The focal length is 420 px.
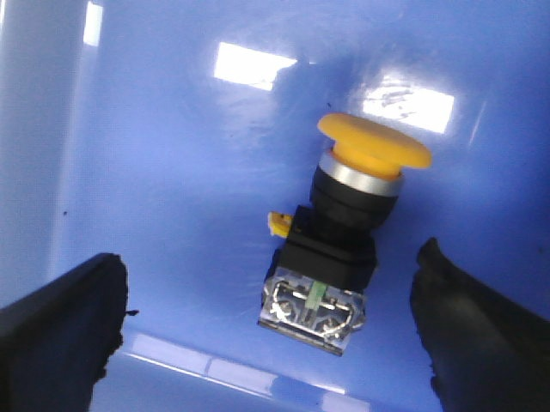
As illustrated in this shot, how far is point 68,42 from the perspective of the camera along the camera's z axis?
0.515 feet

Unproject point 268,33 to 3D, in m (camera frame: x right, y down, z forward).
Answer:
(-0.003, -0.055, 0.152)

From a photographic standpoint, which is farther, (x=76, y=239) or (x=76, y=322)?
(x=76, y=239)

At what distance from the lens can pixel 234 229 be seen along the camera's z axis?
0.562ft

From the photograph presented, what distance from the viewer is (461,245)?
0.525 ft

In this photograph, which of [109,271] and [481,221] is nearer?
[109,271]

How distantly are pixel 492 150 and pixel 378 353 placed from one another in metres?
0.092

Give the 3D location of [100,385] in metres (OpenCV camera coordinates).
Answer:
(-0.075, 0.085, 0.181)

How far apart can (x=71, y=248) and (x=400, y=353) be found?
0.477ft

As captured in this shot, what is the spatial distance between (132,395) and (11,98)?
127mm

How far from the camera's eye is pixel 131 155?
0.558 ft

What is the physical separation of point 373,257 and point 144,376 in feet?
0.388

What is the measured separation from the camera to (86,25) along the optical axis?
159mm

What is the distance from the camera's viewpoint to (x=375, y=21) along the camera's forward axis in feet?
0.481

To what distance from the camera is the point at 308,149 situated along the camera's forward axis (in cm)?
16.0

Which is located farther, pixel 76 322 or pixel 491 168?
pixel 491 168

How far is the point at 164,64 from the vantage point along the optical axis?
0.160 metres
